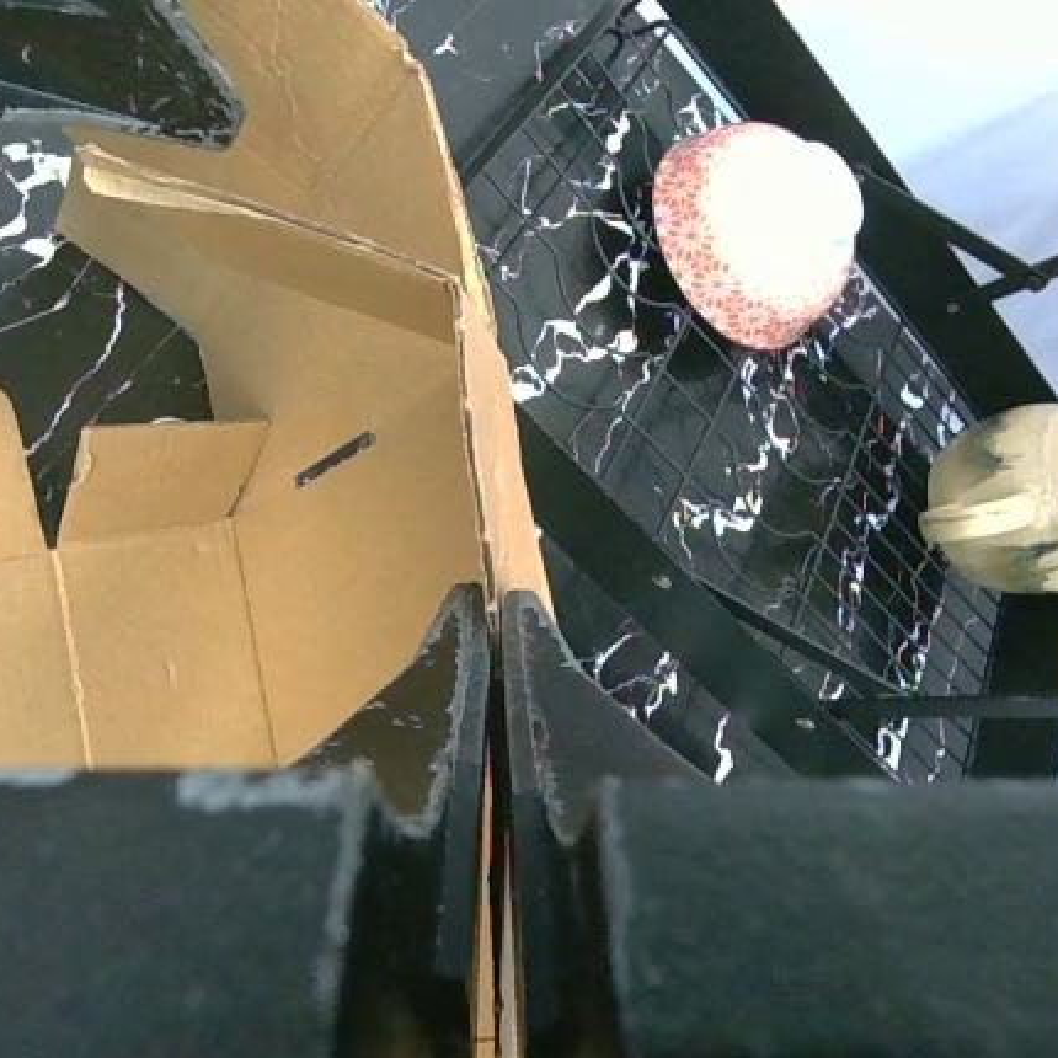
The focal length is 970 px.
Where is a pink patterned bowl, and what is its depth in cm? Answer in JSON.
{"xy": [754, 202], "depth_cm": 43.8}
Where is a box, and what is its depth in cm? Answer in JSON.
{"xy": [252, 569], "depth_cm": 31.3}
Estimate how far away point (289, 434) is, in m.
0.28
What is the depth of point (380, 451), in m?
0.23
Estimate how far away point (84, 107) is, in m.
0.18
